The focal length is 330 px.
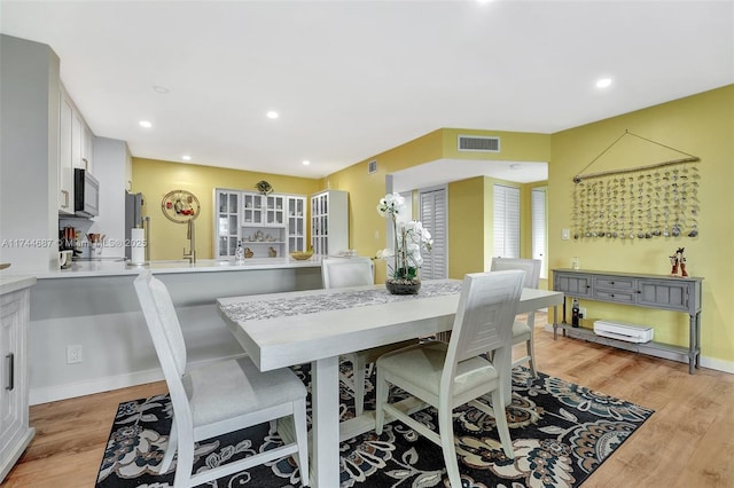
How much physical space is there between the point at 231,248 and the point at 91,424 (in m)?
3.79

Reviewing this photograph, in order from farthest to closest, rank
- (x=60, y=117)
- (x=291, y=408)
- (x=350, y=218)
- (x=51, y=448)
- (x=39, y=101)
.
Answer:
1. (x=350, y=218)
2. (x=60, y=117)
3. (x=39, y=101)
4. (x=51, y=448)
5. (x=291, y=408)

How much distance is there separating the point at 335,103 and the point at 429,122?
1.09 metres

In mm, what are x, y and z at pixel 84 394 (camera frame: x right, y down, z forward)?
(-2029, 1082, 2379)

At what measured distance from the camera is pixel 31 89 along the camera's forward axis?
214 cm

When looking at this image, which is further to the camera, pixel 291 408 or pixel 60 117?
pixel 60 117

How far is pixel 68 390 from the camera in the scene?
2338mm

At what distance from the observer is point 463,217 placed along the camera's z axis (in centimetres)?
551

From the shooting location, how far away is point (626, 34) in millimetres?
2111

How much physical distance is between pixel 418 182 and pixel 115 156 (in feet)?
13.8

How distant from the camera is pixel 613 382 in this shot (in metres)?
2.63

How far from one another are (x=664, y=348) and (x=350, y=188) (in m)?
4.40

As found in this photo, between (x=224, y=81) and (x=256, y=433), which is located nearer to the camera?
(x=256, y=433)

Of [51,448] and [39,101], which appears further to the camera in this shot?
[39,101]

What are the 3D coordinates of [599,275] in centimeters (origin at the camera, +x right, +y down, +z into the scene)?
(237, 32, 338)

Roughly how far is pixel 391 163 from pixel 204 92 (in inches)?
98.3

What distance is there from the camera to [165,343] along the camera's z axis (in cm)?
125

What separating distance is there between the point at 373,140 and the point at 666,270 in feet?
11.1

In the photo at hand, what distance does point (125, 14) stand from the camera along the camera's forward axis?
1.90 m

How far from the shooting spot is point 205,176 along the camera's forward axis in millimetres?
5605

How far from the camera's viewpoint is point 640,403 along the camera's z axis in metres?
2.27

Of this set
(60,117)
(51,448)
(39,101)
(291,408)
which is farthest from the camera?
(60,117)

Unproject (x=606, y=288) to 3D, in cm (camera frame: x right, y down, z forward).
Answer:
(240, 44, 333)
